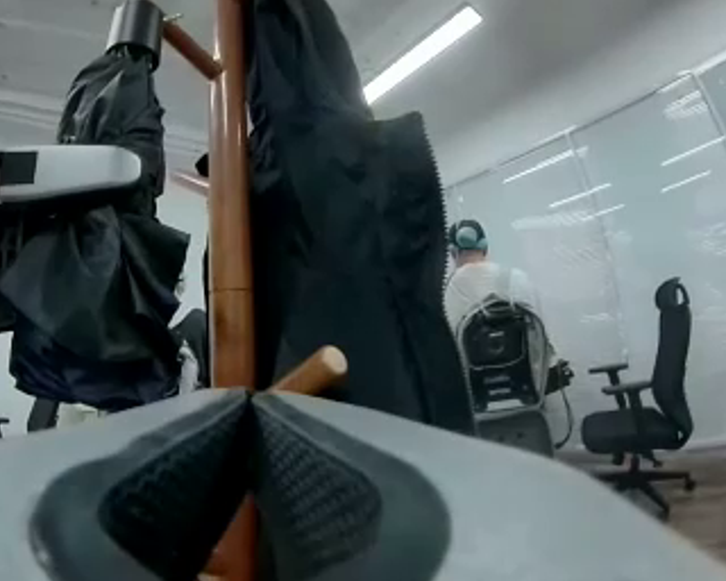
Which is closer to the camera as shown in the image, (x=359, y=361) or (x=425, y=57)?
(x=359, y=361)

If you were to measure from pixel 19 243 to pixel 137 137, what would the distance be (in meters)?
0.10

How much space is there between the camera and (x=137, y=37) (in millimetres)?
162

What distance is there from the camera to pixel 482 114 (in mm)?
3234

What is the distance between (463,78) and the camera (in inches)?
127.40

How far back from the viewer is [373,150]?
0.23m

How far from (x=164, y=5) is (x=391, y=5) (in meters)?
2.06

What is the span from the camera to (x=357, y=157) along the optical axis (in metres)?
0.24

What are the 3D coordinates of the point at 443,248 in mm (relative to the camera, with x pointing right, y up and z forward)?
(53, 26, 234)

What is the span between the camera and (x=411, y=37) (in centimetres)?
290.1

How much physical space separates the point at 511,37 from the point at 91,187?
3.96m

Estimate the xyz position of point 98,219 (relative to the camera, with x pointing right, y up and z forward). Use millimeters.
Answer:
(-132, 33, 137)

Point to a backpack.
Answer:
(500, 323)

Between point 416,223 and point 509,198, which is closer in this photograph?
point 416,223

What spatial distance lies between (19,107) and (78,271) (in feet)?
9.44

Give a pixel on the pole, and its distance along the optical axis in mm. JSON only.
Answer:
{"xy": [230, 150], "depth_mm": 242}

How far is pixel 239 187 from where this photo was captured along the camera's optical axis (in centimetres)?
24.3

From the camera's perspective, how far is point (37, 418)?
1446 millimetres

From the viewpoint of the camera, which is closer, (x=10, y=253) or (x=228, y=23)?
(x=10, y=253)
